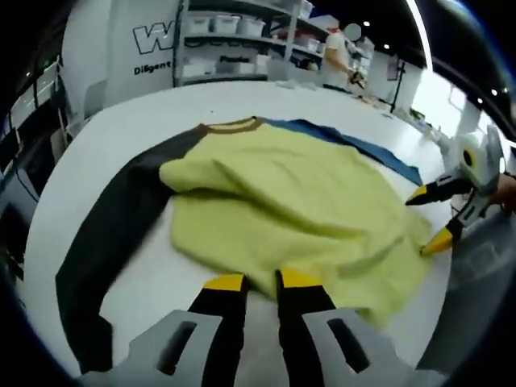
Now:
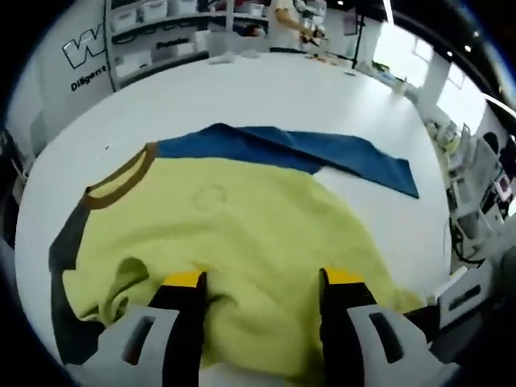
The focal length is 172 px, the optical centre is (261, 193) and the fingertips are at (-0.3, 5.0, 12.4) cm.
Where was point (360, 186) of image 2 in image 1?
[383, 169]
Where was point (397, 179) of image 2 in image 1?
[408, 173]
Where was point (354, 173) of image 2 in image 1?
[379, 161]
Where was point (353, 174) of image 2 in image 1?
[379, 162]
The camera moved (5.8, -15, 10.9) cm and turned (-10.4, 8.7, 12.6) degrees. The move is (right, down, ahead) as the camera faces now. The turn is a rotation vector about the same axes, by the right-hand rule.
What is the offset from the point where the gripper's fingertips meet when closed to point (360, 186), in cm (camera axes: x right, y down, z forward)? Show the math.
Same point in image 1: (383, 169)
Lens distortion: too large to triangulate
Estimated depth ≈ 20.0 cm
Right of the camera ≈ 13.1 cm
Down from the camera ≈ -0.9 cm
From the fingertips = (right, down, depth) - fingertips = (13.1, -0.9, 20.0) - (-0.3, 5.0, 12.4) = (13.4, -5.9, 7.6) cm
Between the fingers? no
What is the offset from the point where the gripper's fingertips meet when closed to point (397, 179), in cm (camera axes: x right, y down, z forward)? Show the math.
Same point in image 1: (408, 173)
Lens distortion: too large to triangulate
Estimated depth ≈ 21.7 cm
Right of the camera ≈ 22.6 cm
Down from the camera ≈ -2.3 cm
From the fingertips = (right, down, depth) - fingertips = (22.6, -2.3, 21.7) - (-0.3, 5.0, 12.4) = (22.9, -7.3, 9.3) cm
Between the fingers? no
